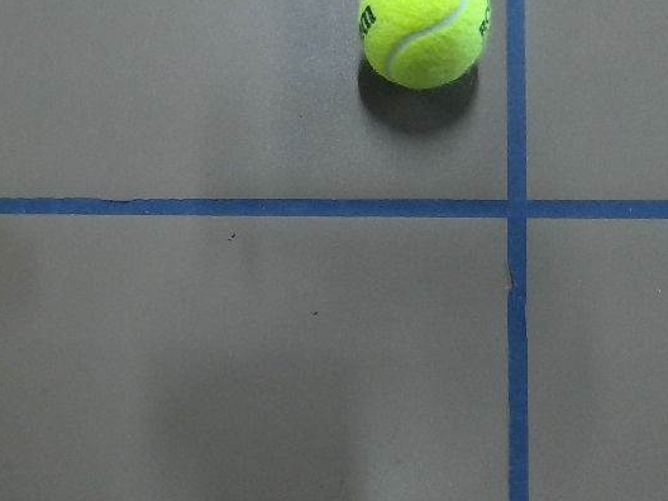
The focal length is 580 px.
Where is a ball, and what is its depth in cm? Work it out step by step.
Pixel: (424, 8)
Endpoints: (359, 18), (490, 18)
Apparent size = 490 - 359 = 131 px
True size ~ 6.3 cm
Distance = focal length * true size / apparent size = 580 * 6.3 / 131 = 27.9 cm
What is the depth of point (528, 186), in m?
0.32
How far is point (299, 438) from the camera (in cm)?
32.7
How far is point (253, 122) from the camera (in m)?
0.34
